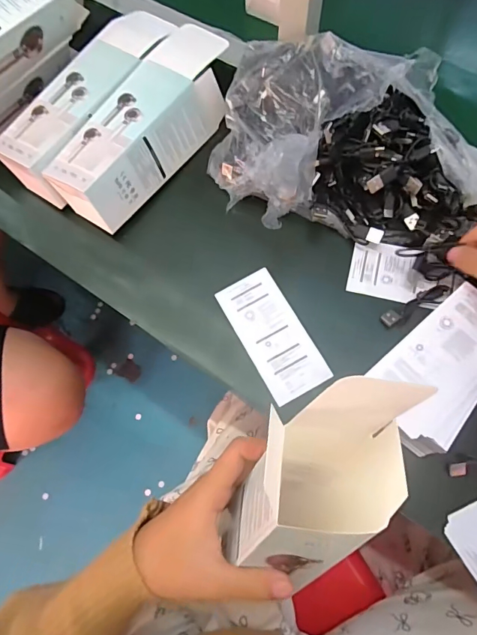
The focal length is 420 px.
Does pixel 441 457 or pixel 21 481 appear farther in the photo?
pixel 21 481

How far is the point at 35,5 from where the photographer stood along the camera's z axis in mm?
390

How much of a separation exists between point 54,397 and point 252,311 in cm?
34.7

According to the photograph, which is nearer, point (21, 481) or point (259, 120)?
point (259, 120)

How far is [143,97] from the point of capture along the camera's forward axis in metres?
0.41

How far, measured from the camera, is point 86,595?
29.2 centimetres

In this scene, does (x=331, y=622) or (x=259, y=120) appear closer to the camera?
(x=259, y=120)

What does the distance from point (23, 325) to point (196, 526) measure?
88.5 centimetres

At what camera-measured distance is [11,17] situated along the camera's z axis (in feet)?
1.26

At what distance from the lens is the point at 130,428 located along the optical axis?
1.11 meters

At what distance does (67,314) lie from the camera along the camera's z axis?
117.2cm

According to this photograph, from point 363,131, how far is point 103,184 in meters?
0.24

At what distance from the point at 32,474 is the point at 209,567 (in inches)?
37.70

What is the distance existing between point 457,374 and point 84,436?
39.50 inches

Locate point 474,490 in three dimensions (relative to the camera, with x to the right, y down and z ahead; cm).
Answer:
(18.4, 13.5, 33.2)

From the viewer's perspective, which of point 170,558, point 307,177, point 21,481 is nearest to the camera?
point 170,558

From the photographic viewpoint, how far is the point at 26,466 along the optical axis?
42.09 inches

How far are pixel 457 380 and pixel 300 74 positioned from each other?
28.8 cm

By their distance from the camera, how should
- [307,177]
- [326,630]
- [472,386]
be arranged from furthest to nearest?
[326,630] → [307,177] → [472,386]

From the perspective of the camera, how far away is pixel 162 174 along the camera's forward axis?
1.412 feet

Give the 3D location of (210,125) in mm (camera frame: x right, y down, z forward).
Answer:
(-30, -205, 452)

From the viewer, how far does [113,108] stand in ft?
1.34

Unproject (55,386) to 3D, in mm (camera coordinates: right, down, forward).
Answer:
(-252, 95, 585)
